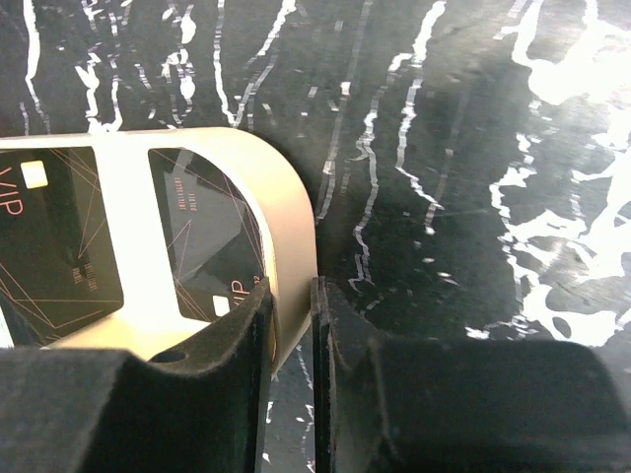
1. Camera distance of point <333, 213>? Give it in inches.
Around 6.0 inches.
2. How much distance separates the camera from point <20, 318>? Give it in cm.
About 17.1 centimetres.
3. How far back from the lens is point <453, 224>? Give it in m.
0.136 metres, roughly.
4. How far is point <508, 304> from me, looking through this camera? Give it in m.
The depth is 0.138 metres.
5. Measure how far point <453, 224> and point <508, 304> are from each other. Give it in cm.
Roughly 3.6 centimetres.
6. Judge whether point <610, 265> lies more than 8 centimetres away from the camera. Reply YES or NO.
YES
